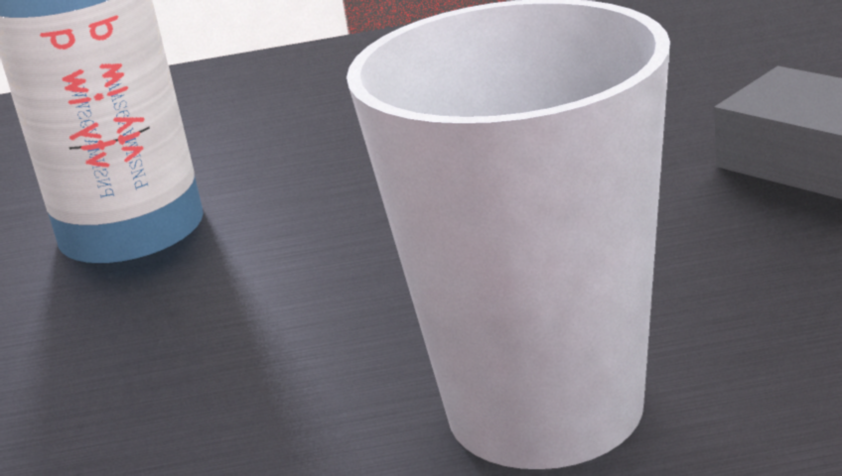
whats closer to the camera the spot at (492, 49) or the spot at (543, 244) Answer: The spot at (543, 244)
For this image, determine the depth of the cup at pixel (524, 213). [millimetres] Answer: About 282 mm
Tell me if the spot at (724, 464) is beyond 100 mm from the camera. (Y/N) Answer: Y
Based on this photo, what's the distance between the spot at (442, 349) and the cup at pixel (524, 213) in millimetres? Answer: About 51 mm
